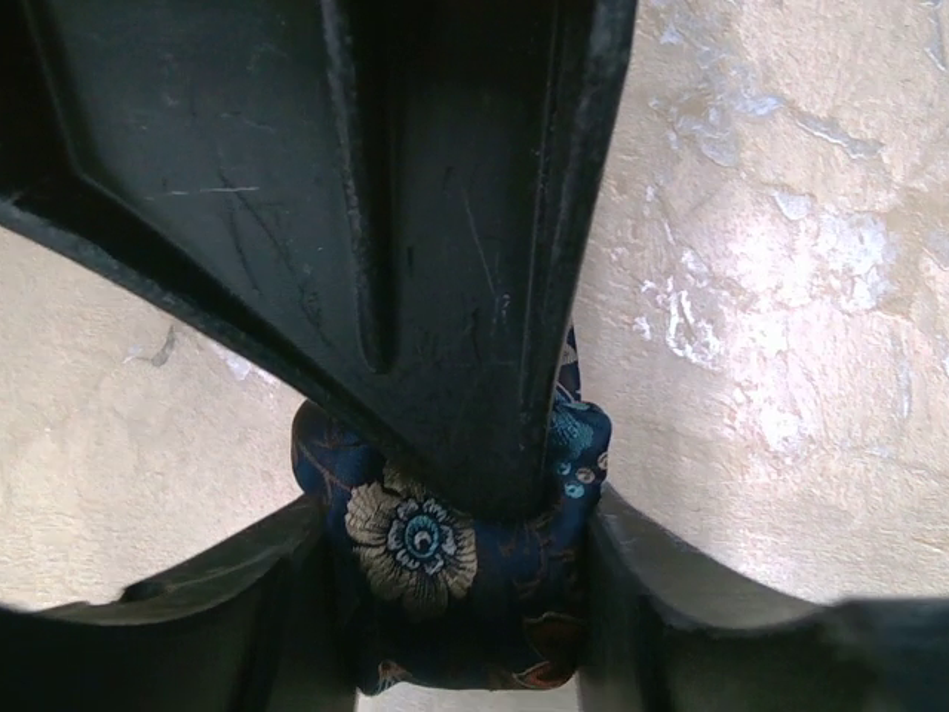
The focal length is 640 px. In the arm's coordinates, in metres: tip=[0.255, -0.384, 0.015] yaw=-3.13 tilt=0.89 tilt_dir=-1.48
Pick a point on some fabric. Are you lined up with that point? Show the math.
Fabric: pixel (461, 604)
Going straight down, the gripper lands at: (471, 464)
Gap right in the image ≈ 0.003 m
Gap up in the image ≈ -0.019 m
Image right, in the arm's axes = (cos(yaw), sin(yaw)) = (cos(-3.13), sin(-3.13)) = (-1.000, -0.012)
Image up, in the arm's axes = (-sin(yaw), cos(yaw)) = (0.012, -1.000)
Move = gap right × image right + gap up × image up = 0.003 × (-1.000, -0.012) + (-0.019) × (0.012, -1.000) = (-0.003, 0.019) m
New position = tip + move = (0.255, -0.384) + (-0.003, 0.019) = (0.252, -0.365) m
Distance to move = √((-0.003)² + 0.019²) = 0.019 m
Lined up (within 0.02 m)? 0.019 < 0.02, so yes
